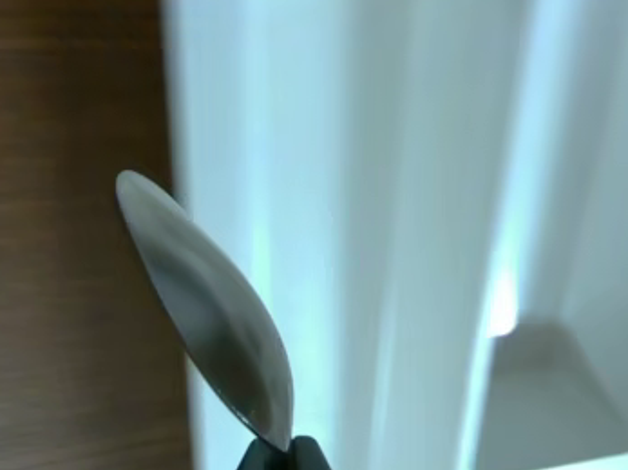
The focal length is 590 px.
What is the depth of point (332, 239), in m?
0.215
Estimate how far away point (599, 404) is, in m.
0.240
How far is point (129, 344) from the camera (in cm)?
21.6
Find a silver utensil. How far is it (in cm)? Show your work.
Location: (212, 304)
Endpoints: (176, 328), (249, 284)
Size in the image = √((249 − 176)² + (328 − 284)²) = 85 px
Physical size ≈ 1.3 cm
Distance from the camera = focal length × physical size ÷ size in the image = 590 × 1.3 ÷ 85 = 9.0 cm
